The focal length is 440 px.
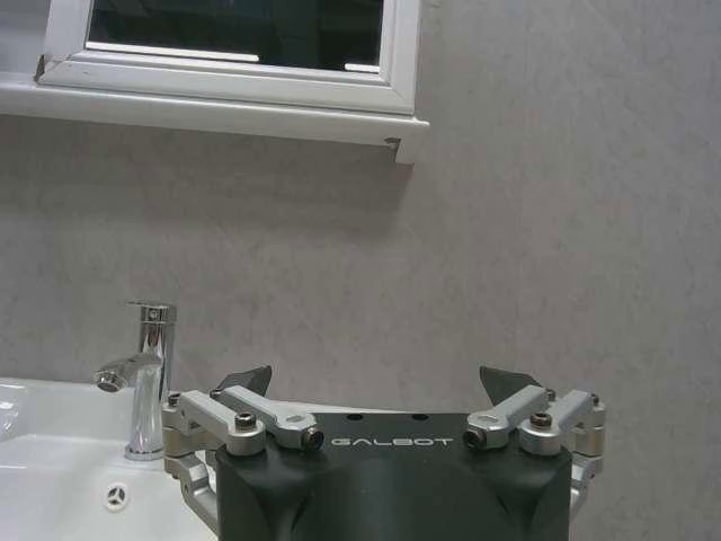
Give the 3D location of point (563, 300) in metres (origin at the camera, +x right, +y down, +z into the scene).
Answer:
(0.314, 0.040, 0.646)

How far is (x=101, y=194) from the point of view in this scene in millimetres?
658

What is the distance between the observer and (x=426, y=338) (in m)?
0.641

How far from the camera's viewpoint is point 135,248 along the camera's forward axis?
649 mm

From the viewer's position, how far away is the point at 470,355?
2.099ft

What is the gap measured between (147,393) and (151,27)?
48.4 cm

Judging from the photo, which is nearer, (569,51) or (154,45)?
(154,45)

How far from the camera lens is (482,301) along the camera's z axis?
646 millimetres

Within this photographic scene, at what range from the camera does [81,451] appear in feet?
1.814

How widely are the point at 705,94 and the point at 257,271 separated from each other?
73.7cm

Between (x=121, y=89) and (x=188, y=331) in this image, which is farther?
(x=188, y=331)

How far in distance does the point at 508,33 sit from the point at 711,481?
726 millimetres

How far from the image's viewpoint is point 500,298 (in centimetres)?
64.7

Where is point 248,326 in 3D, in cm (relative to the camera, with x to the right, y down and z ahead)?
(-14.9, 7.6, 63.8)

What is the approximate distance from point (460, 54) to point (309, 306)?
1.479 ft

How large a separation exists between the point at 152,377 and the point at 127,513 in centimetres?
15.0

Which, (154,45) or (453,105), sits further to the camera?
(453,105)

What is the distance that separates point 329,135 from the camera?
0.623 metres

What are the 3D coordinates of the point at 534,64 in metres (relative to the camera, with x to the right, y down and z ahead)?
(0.284, -0.323, 0.675)

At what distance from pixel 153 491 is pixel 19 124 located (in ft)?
1.904

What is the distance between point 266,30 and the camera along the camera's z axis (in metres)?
0.591
